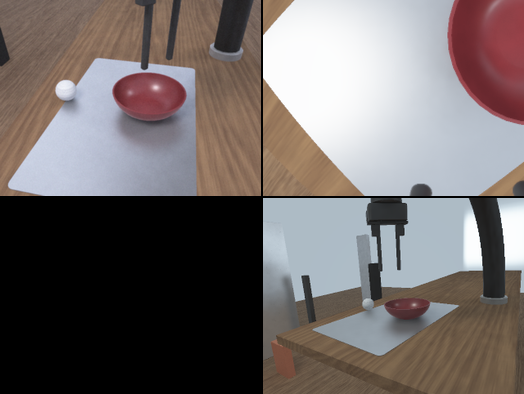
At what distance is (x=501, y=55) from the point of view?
0.859ft

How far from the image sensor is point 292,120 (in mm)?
319

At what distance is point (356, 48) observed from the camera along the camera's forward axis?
0.289 metres

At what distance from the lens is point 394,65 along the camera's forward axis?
286 millimetres

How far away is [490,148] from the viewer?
28.4 cm

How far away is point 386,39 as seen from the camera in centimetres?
28.2

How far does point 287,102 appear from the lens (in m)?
0.314

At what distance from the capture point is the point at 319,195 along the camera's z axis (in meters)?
0.331
